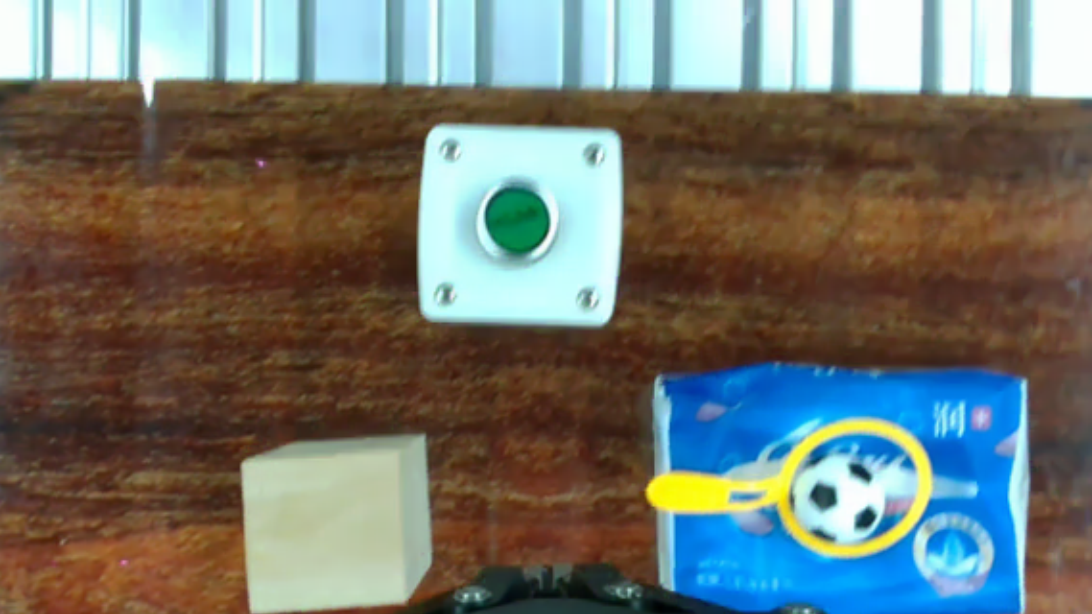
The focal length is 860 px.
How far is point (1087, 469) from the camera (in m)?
0.386
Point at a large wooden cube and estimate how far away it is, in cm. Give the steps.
Pixel: (334, 522)
Edge pixels: (245, 530), (429, 518)
Apparent span = √((429 − 245)² + (530 − 518)²) = 184 px
True span ≈ 7.2 cm
Distance from the camera = focal length × true span / apparent span = 860 × 7.2 / 184 = 33.7 cm
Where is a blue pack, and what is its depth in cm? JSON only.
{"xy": [949, 432], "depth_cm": 30.9}
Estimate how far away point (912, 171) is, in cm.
38.5
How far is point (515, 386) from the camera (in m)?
0.391
